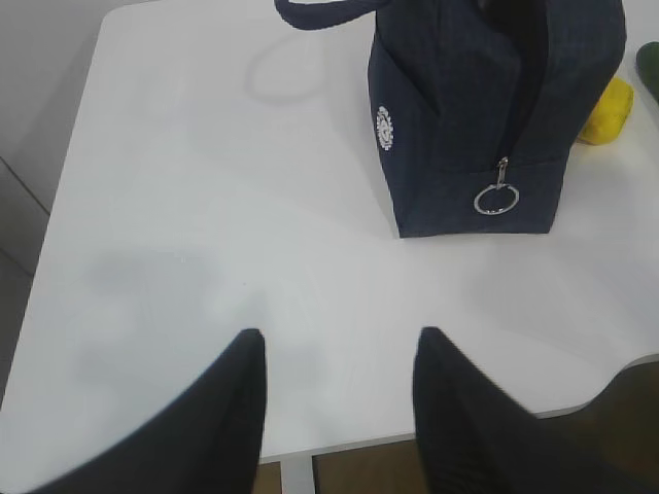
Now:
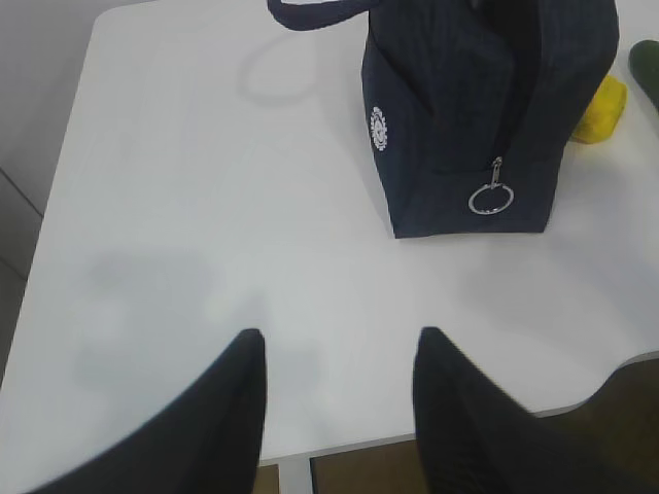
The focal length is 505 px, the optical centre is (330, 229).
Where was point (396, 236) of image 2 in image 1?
[401, 235]
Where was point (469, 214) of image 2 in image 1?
[474, 214]
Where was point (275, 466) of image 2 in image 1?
[277, 463]
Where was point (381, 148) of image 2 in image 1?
[387, 148]
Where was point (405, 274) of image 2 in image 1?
[409, 273]
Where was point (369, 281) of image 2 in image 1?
[373, 280]
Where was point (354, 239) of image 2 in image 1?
[359, 238]
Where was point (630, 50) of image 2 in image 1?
[637, 52]
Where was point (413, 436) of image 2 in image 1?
[413, 436]
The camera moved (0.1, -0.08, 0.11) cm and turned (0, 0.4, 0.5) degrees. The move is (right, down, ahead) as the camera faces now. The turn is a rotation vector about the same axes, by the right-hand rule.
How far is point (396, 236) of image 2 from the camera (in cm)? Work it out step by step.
In image 1: (401, 235)
Lens distortion: small
Without the rotation = (401, 235) rotated by (0, -0.4, -0.5) degrees = (397, 234)
Shift in y = 234 − 236 = -2 px, too small to triangulate
Depth ≈ 40.6 cm
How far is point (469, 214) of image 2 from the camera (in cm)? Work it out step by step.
In image 1: (474, 214)
Lens distortion: small
Without the rotation = (474, 214) rotated by (0, -0.4, -0.5) degrees = (470, 213)
Shift in x = 470 − 469 = 1 px, too small to triangulate
Depth ≈ 37.1 cm
